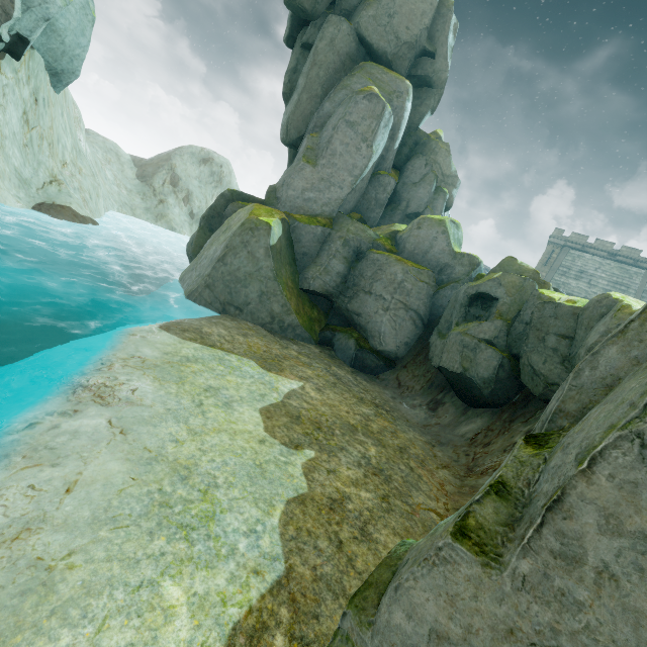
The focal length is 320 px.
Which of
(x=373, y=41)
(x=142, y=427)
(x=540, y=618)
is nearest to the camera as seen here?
(x=540, y=618)

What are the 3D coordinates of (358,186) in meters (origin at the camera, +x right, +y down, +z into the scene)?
(2.09, -8.19, 19.34)

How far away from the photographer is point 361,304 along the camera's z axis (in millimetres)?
17031

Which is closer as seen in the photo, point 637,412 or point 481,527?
point 637,412

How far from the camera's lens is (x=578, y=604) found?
1697 mm

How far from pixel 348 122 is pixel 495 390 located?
622 inches

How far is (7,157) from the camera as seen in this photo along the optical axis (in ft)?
62.6

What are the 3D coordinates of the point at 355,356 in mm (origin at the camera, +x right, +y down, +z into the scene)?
(1593, 1644, 16188)

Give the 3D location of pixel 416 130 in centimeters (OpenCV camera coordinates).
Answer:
(676, -1407, 2364)

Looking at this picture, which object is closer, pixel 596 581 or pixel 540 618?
pixel 596 581

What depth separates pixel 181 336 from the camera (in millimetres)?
10930

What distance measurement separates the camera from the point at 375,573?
115 inches

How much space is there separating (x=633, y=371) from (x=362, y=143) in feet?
63.7

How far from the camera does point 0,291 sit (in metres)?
15.6

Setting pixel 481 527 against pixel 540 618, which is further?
pixel 481 527

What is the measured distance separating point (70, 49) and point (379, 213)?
2302cm

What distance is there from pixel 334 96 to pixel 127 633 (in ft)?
77.4

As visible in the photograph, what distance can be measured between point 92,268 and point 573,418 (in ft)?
87.7

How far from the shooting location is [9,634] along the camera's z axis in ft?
9.61

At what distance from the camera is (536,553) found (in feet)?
6.22

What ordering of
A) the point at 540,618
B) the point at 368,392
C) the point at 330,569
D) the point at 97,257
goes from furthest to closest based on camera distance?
the point at 97,257, the point at 368,392, the point at 330,569, the point at 540,618

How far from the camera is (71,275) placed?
19438 millimetres

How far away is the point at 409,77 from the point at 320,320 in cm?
1779
